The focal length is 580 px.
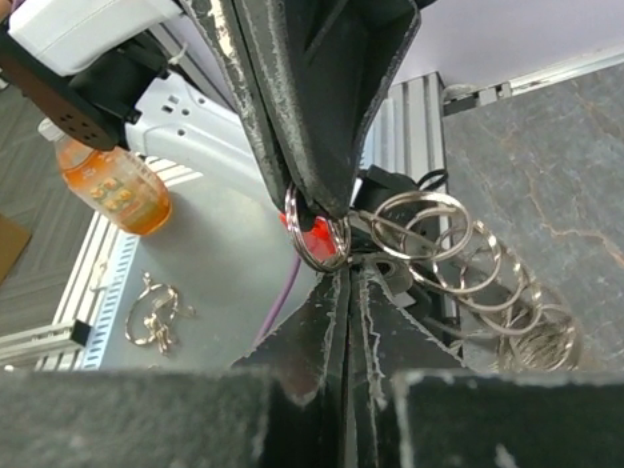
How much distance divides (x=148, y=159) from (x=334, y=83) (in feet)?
2.906

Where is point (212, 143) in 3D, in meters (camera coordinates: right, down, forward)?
(-0.079, -0.074, 0.471)

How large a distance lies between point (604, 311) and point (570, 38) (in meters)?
0.378

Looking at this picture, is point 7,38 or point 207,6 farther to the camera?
point 7,38

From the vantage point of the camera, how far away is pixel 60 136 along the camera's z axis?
29.88 inches

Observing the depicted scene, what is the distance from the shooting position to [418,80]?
76.5 centimetres

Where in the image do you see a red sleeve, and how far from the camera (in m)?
[324,238], 0.129 m

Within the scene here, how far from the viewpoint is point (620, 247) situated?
19.84 inches

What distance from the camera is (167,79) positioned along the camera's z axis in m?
0.485

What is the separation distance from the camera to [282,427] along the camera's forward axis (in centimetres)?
4.3

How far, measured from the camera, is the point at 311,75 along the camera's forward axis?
13.0cm

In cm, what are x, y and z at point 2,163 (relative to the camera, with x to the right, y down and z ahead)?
(-171.0, -39.7, 330.3)

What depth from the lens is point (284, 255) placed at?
2.310 feet

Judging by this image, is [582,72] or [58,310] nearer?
[582,72]

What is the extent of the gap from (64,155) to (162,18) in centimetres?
49.7

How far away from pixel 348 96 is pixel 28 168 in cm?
330.9

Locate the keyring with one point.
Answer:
[462, 267]

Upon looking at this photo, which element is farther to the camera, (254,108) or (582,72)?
(582,72)

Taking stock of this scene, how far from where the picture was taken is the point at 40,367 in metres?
0.812
